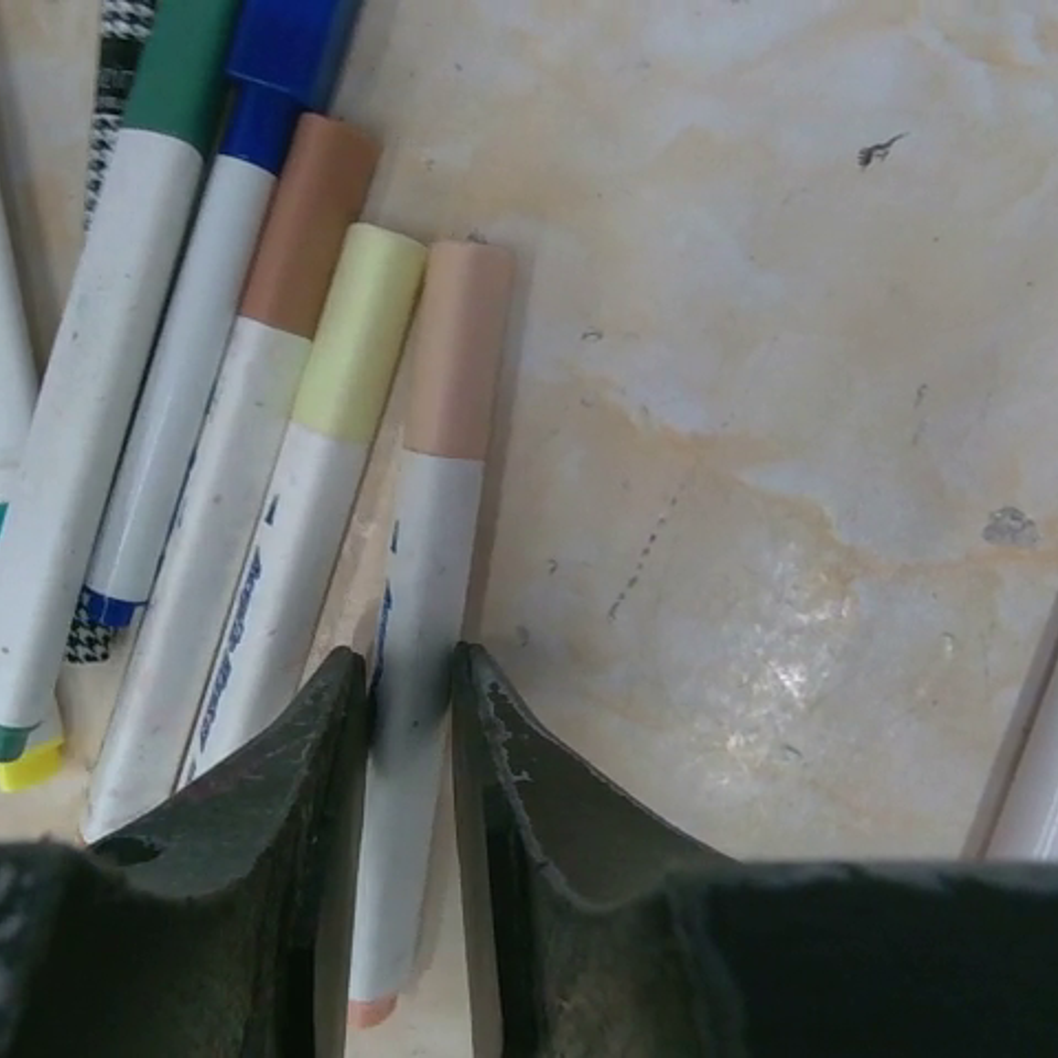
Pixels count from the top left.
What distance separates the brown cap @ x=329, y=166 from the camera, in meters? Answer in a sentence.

The z-distance from the camera to the brown cap @ x=329, y=166 is 0.137 meters.

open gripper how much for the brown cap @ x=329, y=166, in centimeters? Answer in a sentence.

Width-wise, the brown cap @ x=329, y=166 comes in at 1.1 centimeters.

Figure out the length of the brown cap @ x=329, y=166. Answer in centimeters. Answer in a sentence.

The estimate for the length of the brown cap @ x=329, y=166 is 3.1 centimeters.

